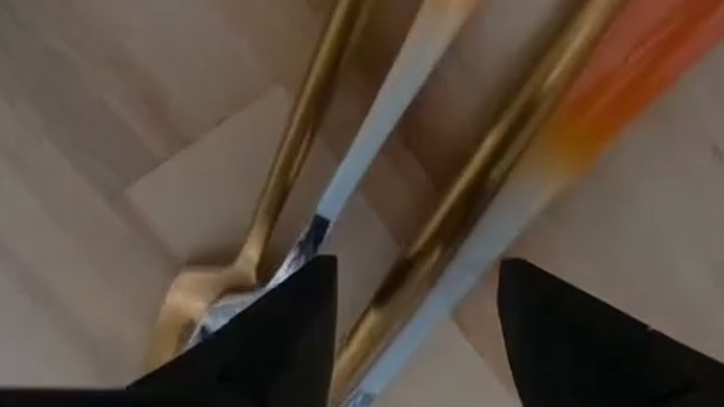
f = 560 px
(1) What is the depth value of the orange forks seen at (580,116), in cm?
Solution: 10 cm
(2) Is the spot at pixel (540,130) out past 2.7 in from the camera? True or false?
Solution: true
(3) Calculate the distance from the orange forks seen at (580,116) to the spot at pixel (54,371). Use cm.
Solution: 13 cm
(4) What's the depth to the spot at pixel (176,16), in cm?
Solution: 10 cm
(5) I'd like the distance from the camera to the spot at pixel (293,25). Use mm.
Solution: 100 mm
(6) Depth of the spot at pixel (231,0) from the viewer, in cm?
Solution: 10 cm
